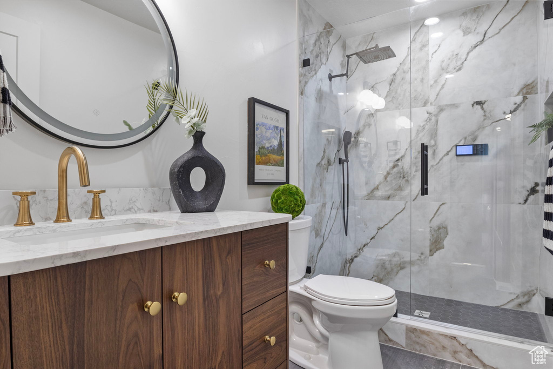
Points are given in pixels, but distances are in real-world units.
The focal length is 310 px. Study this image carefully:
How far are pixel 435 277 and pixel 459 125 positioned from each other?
110cm

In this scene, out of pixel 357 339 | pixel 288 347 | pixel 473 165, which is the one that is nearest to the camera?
pixel 288 347

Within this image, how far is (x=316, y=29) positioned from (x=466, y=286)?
226cm

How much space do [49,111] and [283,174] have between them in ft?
4.58

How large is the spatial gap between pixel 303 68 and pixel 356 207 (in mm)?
1154

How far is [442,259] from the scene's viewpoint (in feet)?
7.39

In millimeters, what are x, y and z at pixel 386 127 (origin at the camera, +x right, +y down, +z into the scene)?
(800, -411, 2279)

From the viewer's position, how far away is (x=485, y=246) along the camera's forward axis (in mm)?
2100

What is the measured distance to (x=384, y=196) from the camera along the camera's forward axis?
2.32m

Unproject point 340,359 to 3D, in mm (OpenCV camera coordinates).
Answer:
(330, 901, 1620)

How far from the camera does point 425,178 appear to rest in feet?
7.44

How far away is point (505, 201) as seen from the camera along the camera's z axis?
6.66 ft

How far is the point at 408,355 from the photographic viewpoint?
75.5 inches

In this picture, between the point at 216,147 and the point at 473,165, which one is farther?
the point at 473,165

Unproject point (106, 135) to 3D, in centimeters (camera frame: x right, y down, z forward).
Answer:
(-62, -18, 114)

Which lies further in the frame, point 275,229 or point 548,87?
point 548,87

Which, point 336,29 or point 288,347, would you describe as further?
point 336,29

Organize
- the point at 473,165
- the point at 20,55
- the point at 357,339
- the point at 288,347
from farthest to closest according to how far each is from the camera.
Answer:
the point at 473,165, the point at 357,339, the point at 288,347, the point at 20,55

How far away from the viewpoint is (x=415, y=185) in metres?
2.27

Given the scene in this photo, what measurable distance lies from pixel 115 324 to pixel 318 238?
1.85 meters

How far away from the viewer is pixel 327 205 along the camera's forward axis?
240cm

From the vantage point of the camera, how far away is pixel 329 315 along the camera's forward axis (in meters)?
1.59

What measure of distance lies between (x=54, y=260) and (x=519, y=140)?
7.98 feet
